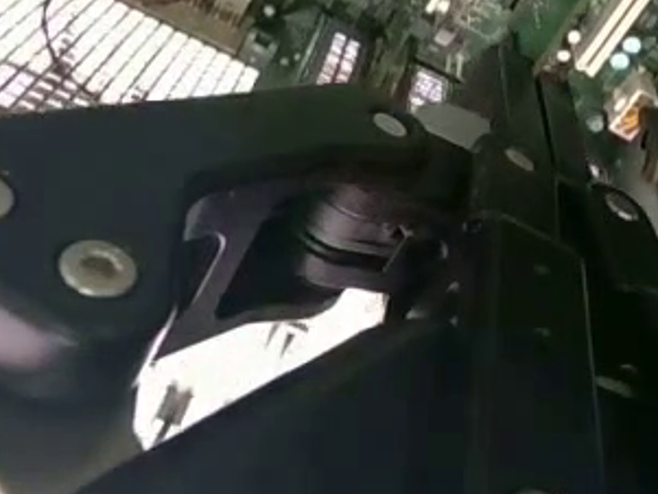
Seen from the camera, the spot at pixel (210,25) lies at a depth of 0.364m.
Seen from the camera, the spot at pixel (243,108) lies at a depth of 0.106m.
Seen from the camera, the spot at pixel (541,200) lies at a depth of 0.116m.
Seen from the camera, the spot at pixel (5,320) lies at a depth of 0.073m.
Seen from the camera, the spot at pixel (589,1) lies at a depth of 0.345m.
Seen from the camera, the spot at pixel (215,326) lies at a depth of 0.104m.
